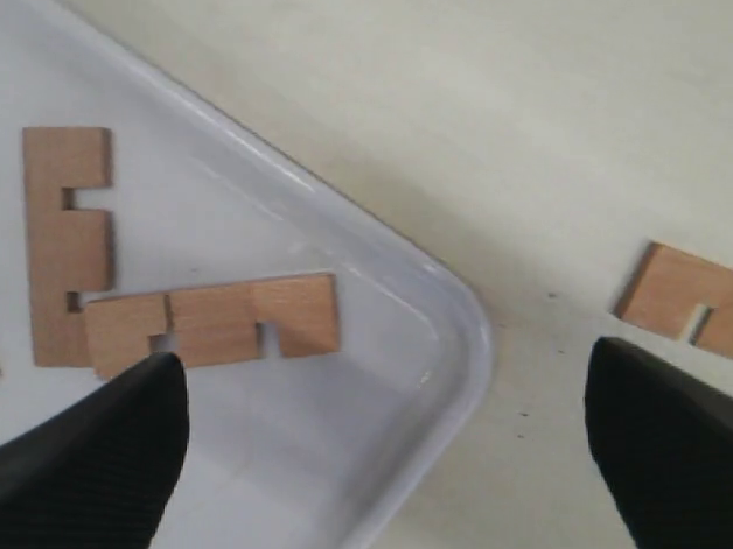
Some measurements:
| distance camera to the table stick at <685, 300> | 0.174 metres. |
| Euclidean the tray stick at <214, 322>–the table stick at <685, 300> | 0.143 metres. |
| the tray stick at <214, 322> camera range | 0.181 metres. |
